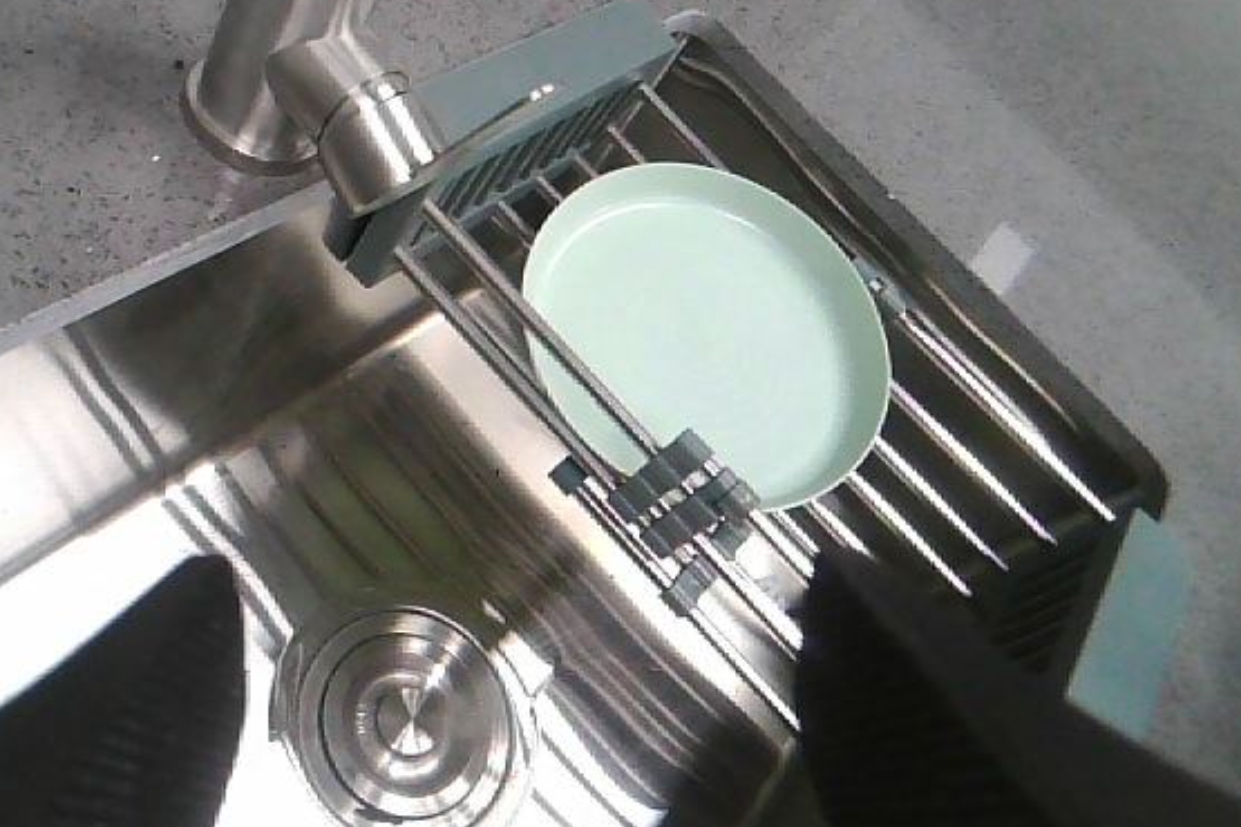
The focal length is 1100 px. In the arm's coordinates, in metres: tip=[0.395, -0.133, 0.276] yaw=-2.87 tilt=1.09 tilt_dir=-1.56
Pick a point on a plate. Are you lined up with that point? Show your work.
Plate: pixel (712, 329)
Where the gripper would land if lowered vertically: below the picture
Offset right in the picture ≈ 0.229 m
Offset up in the picture ≈ 0.294 m
Picture right, in the arm's axes = (cos(yaw), sin(yaw)) = (cos(-2.87), sin(-2.87)) = (-0.963, -0.268)
Picture up, in the arm's axes = (-sin(yaw), cos(yaw)) = (0.268, -0.963)
Move = offset right * picture right + offset up * picture up = 0.229 * (-0.963, -0.268) + 0.294 * (0.268, -0.963) = (-0.142, -0.344) m
Goal = tip + move = (0.395, -0.133) + (-0.142, -0.344) = (0.253, -0.477) m
Distance to move = sqrt((-0.142)^2 + (-0.344)^2) = 0.372 m
Lined up (within 0.02 m)? 0.372 >= 0.02, so no
